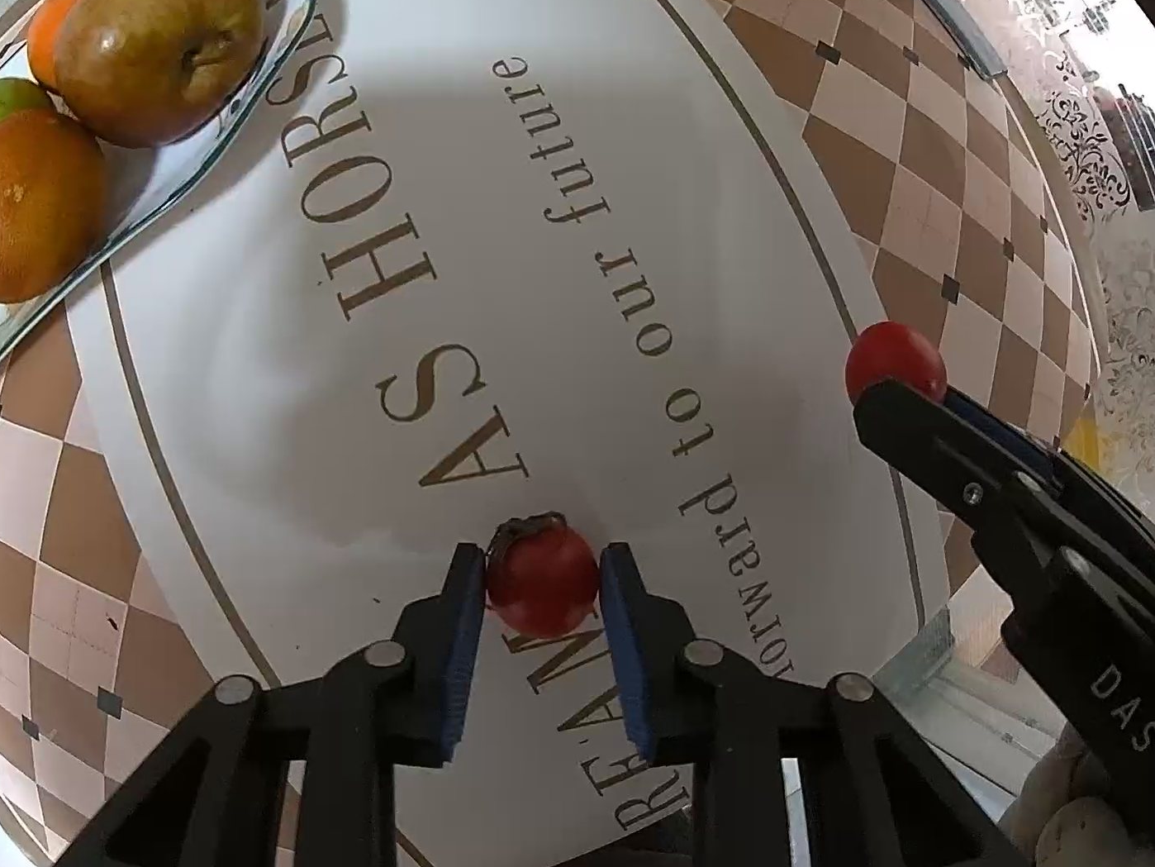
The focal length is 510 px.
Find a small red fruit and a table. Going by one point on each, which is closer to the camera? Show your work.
Small red fruit: at (544, 590), depth ≈ 11.4 cm
Table: at (906, 135), depth ≈ 15.8 cm
Comparison: 11.4 < 15.8
Answer: small red fruit
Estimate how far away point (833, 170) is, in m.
0.151
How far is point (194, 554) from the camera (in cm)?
12.2
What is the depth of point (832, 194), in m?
0.150
